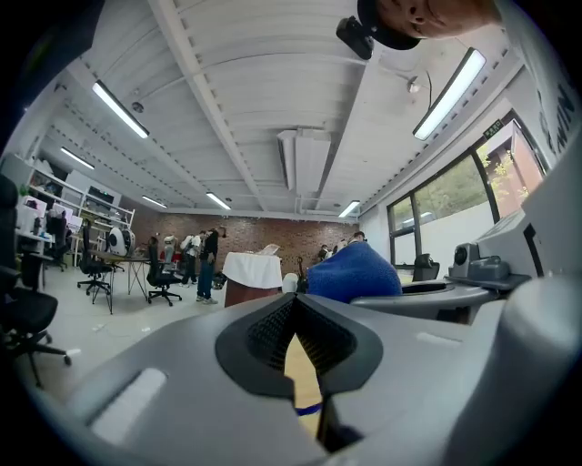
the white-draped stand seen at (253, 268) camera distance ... 0.93m
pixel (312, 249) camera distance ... 4.41m
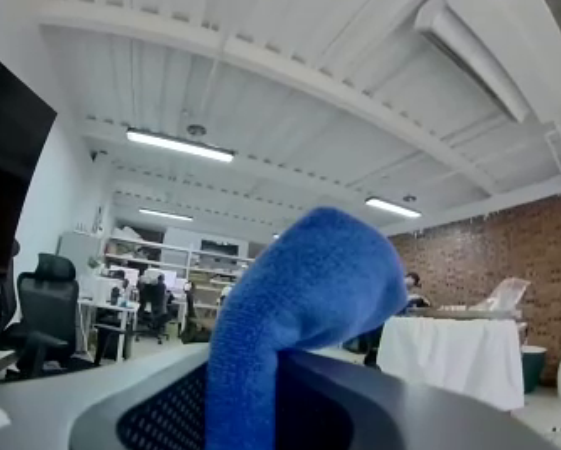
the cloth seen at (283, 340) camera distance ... 0.08m
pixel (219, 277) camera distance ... 4.13m
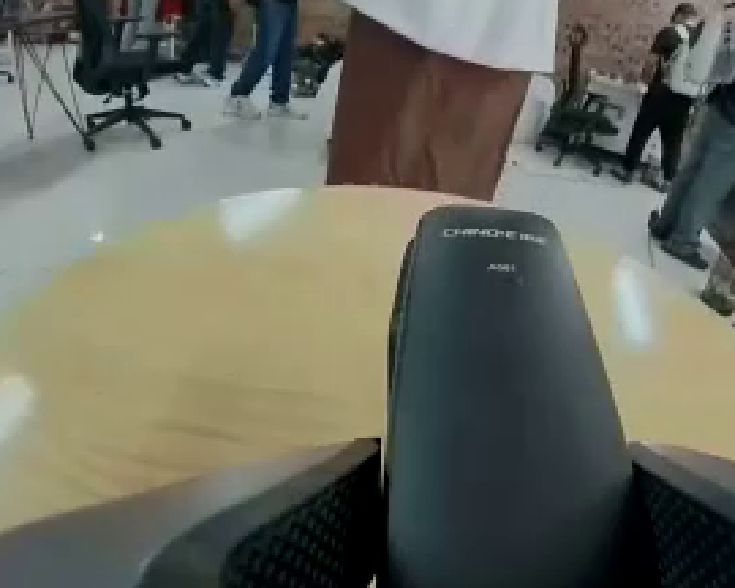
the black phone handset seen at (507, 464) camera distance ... 0.09m
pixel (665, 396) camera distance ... 0.24m
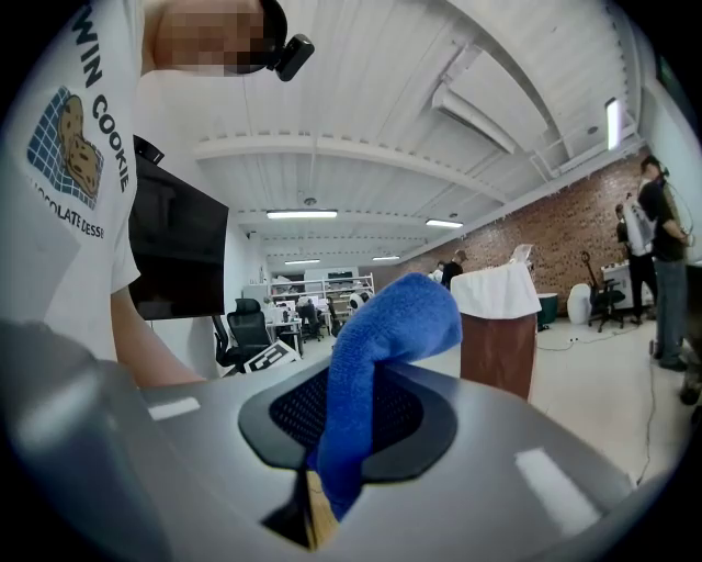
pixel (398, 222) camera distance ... 3.68m
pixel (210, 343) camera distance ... 1.65m
